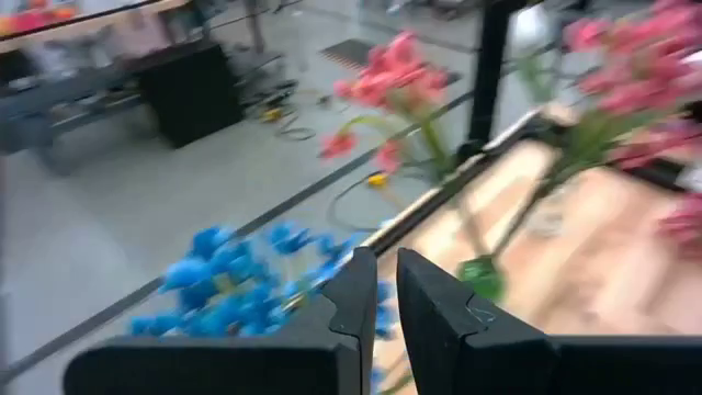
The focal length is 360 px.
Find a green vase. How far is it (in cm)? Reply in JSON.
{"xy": [478, 272], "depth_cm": 46.9}
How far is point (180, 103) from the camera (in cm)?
238.1
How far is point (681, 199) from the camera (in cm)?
60.6
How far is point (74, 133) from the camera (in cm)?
281.7
